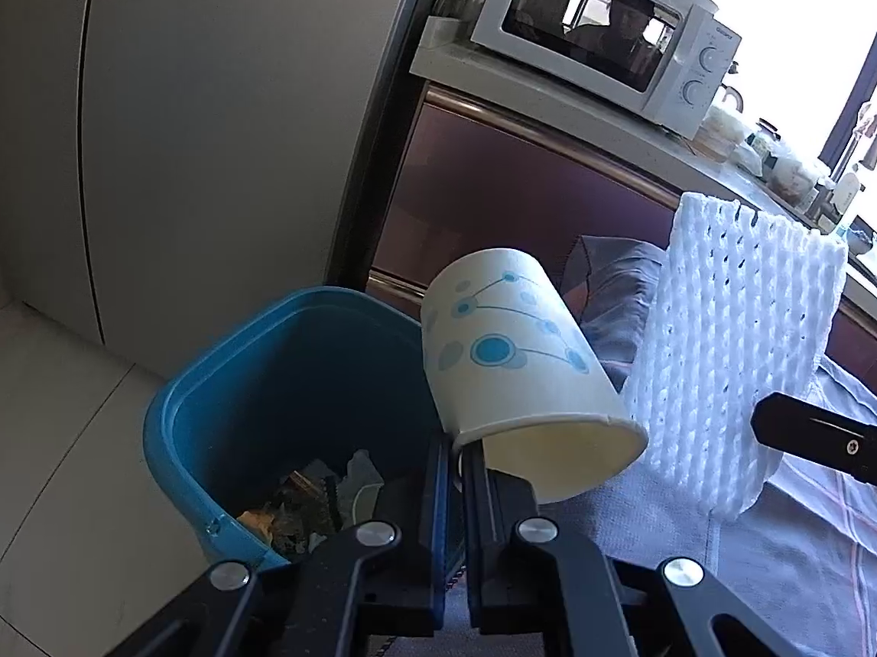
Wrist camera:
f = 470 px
Q1. Please, the length of the paper cup near column 518, row 380?
A1. It's 9.2 cm long.

Q2. Farther one, the blue trash bin near column 263, row 390 or the paper cup near column 518, row 380?
A2. The blue trash bin lies farther out.

